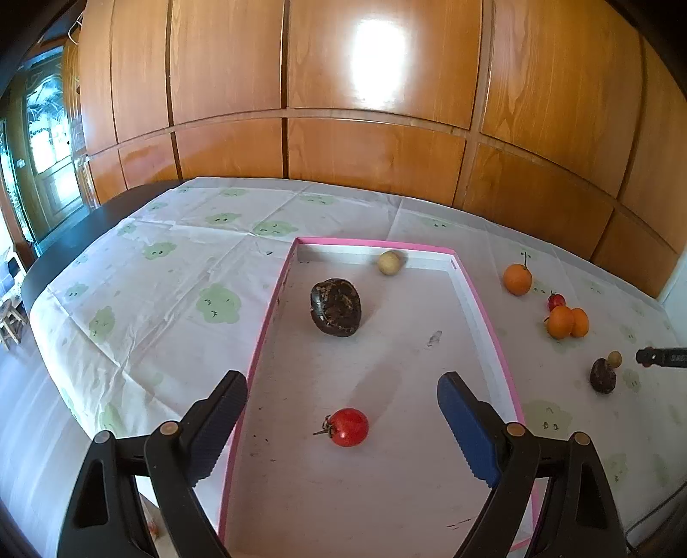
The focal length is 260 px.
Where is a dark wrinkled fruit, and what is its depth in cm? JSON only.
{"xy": [335, 301], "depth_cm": 20.8}
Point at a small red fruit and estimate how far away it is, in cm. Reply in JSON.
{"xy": [347, 427], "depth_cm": 14.4}
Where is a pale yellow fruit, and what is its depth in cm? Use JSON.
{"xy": [390, 262], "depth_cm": 27.3}
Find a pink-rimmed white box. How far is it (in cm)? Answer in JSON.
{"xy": [404, 492], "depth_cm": 13.1}
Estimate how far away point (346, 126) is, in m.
0.437
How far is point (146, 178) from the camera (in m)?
0.651
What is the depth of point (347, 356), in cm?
20.8
